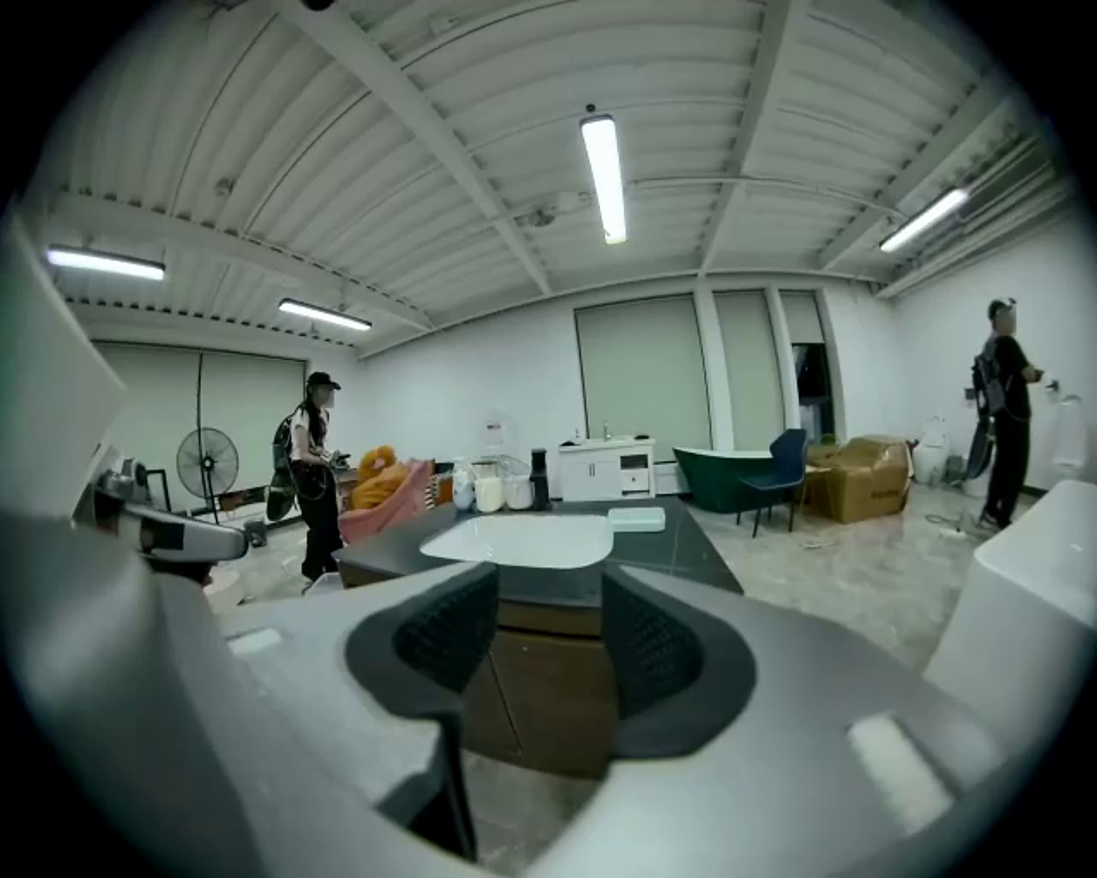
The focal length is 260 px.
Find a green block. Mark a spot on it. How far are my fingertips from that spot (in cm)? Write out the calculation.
Where the fingertips would meet: at (533, 561), depth ≈ 10.7 cm
Green block: at (638, 517), depth ≈ 55.3 cm
Forward = object depth - fingertip depth = 55.3 - 10.7 = 44.6 cm
Right of the fingertips ≈ 20.6 cm
Down from the fingertips ≈ 12.1 cm
Distance = √(forward² + right² + down²) = √(44.6² + 20.6² + 12.1²) = 50.6 cm
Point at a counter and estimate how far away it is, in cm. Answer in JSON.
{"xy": [686, 551], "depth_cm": 40.7}
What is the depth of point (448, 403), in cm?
372.6
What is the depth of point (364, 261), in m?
2.014
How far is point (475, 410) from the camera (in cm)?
360.3
